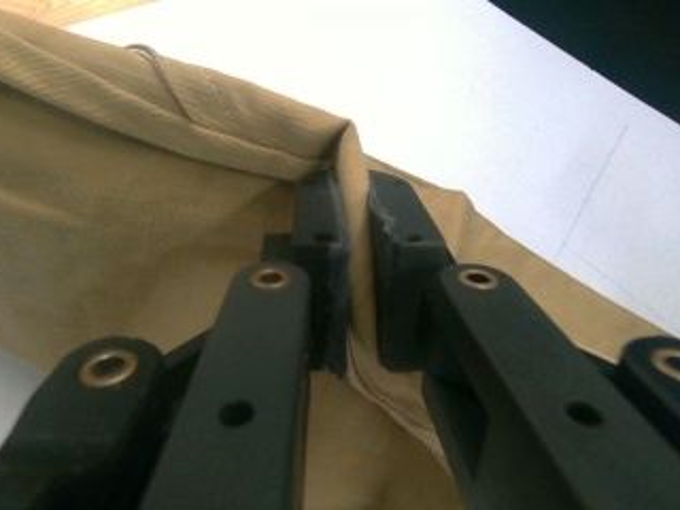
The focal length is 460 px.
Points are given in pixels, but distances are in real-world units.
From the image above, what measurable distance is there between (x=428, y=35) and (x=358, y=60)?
8.8 centimetres

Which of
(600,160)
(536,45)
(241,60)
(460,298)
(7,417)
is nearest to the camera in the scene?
(460,298)

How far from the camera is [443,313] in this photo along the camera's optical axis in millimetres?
79

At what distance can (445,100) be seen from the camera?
0.33 m

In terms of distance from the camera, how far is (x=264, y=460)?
4.8cm

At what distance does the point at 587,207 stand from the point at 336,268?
0.932 feet

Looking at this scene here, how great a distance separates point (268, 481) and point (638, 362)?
53 mm

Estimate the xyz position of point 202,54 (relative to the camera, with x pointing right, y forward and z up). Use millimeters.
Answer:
(-85, 280, 125)

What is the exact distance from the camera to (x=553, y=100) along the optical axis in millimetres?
382

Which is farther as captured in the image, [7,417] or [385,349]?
[7,417]

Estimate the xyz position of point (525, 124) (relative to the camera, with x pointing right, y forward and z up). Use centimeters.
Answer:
(13.8, 34.9, 9.7)

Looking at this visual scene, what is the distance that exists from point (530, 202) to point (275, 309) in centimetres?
26.6

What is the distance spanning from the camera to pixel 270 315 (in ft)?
0.23

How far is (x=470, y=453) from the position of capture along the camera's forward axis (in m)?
0.07

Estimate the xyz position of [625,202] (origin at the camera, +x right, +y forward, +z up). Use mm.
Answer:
(201, 334, 37)

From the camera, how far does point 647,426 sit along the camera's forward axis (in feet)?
0.17

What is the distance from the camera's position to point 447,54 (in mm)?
369

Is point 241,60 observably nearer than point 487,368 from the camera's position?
No

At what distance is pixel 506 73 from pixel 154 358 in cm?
39.3

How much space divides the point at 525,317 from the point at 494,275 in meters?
0.01

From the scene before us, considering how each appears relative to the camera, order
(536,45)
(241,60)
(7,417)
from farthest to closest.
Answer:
(536,45) → (241,60) → (7,417)

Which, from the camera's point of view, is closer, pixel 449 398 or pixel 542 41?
pixel 449 398

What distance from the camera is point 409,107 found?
1.034ft
